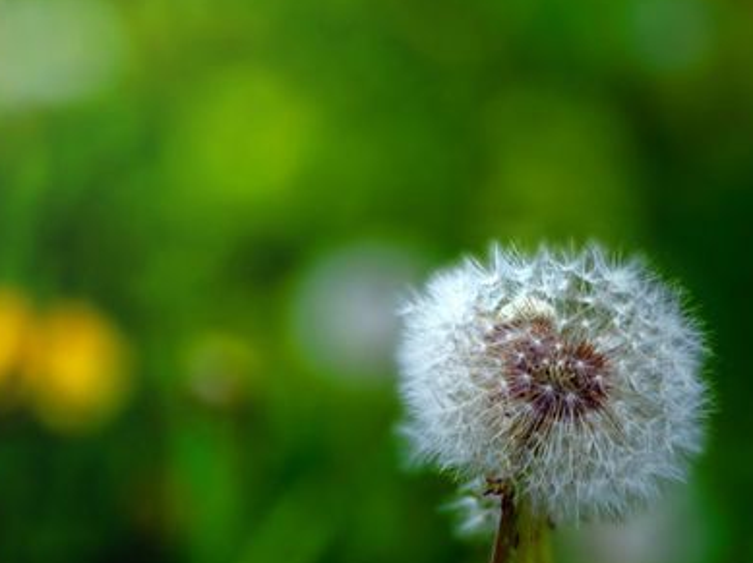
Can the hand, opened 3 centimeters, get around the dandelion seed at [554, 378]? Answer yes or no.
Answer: No.
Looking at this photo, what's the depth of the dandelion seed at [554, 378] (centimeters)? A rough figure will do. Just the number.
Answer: 39
